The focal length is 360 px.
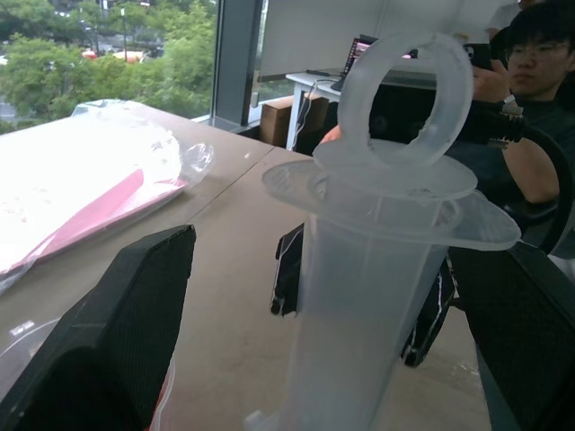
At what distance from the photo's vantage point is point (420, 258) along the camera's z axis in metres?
0.084

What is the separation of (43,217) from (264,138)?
2.571 feet

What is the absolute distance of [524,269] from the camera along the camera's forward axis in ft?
0.224

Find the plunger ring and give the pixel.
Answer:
(405, 91)

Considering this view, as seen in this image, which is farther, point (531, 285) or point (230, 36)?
point (230, 36)

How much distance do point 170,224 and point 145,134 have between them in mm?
194

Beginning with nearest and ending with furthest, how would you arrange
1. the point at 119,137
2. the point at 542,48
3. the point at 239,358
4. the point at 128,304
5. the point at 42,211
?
1. the point at 128,304
2. the point at 239,358
3. the point at 42,211
4. the point at 119,137
5. the point at 542,48

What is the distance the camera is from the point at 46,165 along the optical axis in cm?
48.0

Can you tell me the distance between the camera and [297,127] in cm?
107.6

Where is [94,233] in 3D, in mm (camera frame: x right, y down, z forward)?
(-216, 17, 397)

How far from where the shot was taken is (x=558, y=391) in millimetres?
61

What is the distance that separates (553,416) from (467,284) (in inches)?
1.12

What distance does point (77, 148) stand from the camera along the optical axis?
53.3cm

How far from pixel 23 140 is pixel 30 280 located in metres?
0.294

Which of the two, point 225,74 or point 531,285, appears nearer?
point 531,285

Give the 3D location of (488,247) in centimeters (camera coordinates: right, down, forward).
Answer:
(4.3, 0.6, 7.7)

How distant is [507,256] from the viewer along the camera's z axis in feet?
0.241

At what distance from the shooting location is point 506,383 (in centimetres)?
7.2
